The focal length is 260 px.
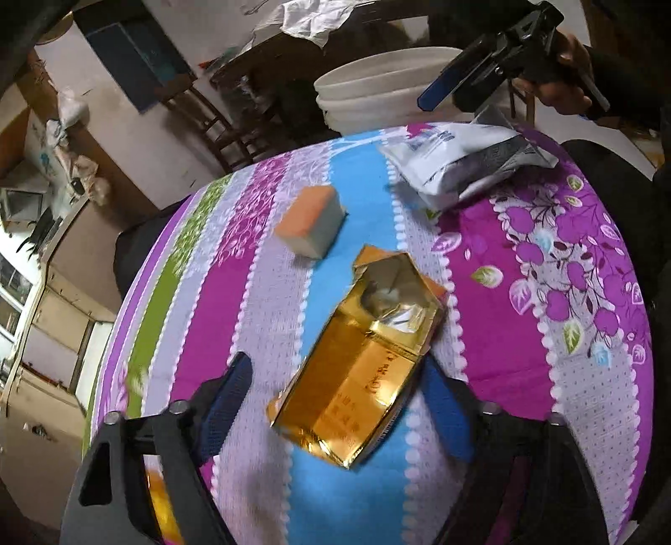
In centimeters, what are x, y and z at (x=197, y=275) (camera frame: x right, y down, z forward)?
(-14.2, -1.0, 24.0)

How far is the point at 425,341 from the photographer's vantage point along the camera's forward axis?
107 mm

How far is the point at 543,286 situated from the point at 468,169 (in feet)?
0.294

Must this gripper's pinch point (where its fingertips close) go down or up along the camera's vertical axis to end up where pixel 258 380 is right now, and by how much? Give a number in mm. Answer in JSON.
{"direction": "down", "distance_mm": 25}

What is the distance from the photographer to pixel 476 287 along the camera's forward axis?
0.126 meters

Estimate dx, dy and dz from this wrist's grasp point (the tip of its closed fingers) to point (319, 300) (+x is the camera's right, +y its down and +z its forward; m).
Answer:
(-0.009, -0.025, 0.032)

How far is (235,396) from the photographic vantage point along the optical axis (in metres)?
0.088

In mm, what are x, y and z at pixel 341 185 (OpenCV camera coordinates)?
(6, -91, 225)

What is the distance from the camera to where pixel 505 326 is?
109 millimetres

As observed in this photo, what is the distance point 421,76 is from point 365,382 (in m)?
0.348

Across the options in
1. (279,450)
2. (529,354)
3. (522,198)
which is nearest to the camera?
(529,354)

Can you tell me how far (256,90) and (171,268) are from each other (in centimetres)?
102.6

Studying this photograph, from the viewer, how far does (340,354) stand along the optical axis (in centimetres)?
11.6

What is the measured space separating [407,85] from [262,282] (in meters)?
0.298

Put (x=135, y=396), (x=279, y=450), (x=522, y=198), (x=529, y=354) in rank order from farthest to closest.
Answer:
(x=135, y=396)
(x=522, y=198)
(x=279, y=450)
(x=529, y=354)

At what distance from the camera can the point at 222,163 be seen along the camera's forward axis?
4.372 feet

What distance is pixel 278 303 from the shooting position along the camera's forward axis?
175mm

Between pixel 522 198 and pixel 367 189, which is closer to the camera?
pixel 522 198

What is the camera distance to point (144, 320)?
0.809ft

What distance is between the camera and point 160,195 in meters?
1.172

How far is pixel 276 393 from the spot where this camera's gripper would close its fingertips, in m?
0.045

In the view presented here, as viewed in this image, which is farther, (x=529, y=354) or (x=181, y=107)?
(x=181, y=107)

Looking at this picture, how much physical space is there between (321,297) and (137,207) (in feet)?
5.035

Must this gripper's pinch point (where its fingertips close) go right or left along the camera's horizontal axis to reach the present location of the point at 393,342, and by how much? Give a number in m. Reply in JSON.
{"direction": "right", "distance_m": 0.027}

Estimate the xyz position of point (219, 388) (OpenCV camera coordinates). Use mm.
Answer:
(-40, 37, 79)

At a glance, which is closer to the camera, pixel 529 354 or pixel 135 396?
pixel 529 354

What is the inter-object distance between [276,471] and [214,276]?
7.04 inches
